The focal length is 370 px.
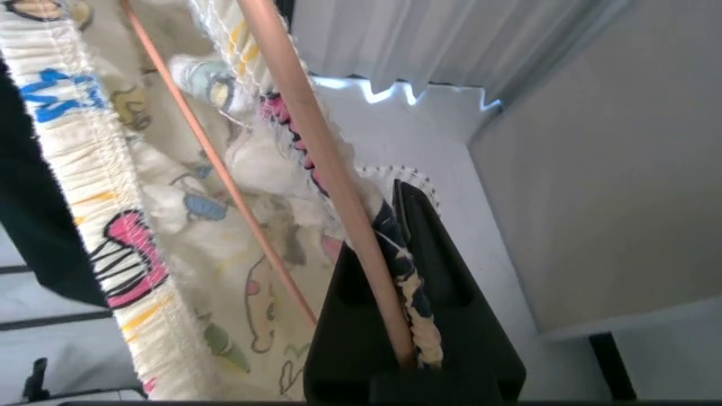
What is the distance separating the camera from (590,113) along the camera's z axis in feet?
3.56

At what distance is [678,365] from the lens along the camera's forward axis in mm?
1035

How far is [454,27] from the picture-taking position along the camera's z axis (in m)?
1.31

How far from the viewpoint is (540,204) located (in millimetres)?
1249

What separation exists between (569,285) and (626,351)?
11.42 inches

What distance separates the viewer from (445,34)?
1335 mm

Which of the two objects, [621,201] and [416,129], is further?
[416,129]

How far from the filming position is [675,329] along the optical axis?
1030 mm

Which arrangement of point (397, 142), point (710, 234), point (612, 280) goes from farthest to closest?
point (397, 142), point (612, 280), point (710, 234)

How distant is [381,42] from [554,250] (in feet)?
3.12

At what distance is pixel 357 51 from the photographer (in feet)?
4.51

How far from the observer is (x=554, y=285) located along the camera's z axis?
121.4 cm

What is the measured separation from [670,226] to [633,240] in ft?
0.32

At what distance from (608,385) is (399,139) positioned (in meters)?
1.17

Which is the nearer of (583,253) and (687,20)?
(687,20)

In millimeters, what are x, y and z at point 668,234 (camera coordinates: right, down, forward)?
(781, 75, 910)

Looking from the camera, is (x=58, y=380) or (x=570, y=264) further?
(x=570, y=264)

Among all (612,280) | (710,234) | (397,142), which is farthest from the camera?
(397,142)

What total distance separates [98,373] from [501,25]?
5.490 feet

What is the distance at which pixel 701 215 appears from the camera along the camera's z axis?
846 millimetres

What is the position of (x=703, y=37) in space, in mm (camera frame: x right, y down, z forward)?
(801, -388, 838)

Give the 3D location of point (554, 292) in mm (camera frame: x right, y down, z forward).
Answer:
(655, 296, 1215)

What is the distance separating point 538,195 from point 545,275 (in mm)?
275
